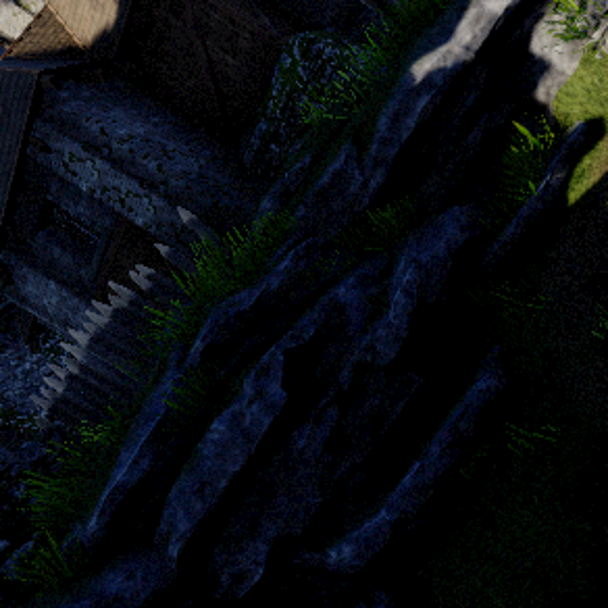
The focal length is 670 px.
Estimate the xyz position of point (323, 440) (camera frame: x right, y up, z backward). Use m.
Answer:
(0.29, -1.82, -8.55)

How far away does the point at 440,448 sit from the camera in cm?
873

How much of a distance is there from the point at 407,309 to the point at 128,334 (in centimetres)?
598

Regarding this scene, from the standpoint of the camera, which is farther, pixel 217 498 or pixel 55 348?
pixel 55 348

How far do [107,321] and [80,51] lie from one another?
9.65m

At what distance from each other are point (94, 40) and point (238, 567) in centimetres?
1520

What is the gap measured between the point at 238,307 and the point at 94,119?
8846mm

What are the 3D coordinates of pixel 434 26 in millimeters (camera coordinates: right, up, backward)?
(2050, 4152, -10590)

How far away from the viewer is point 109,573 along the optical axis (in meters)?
8.29

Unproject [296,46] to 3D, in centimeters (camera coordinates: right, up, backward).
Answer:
(-5, 588, -1658)

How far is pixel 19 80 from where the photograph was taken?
16376 millimetres

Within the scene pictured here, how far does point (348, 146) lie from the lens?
11.1 m

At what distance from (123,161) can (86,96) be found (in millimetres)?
1955

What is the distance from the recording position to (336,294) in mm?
9365

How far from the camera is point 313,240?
34.1 ft

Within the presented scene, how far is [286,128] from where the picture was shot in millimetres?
17278

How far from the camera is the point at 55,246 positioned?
1809cm

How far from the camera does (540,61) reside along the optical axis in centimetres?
1047

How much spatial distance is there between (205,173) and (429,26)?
7.63m
